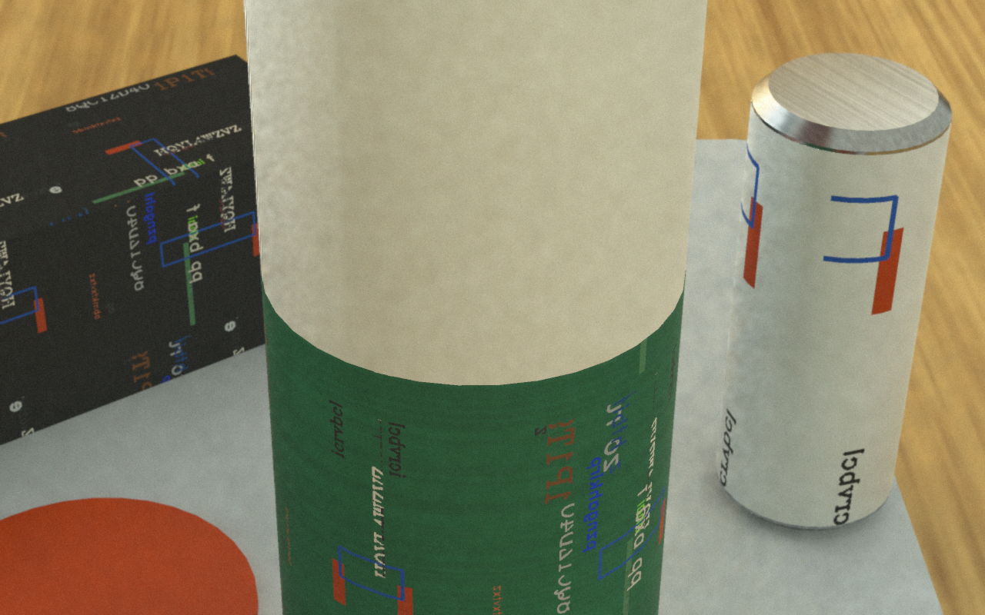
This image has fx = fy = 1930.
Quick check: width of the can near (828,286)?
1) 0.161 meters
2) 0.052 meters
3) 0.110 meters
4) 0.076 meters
2) 0.052 meters
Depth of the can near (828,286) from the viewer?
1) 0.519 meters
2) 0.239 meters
1) 0.519 meters
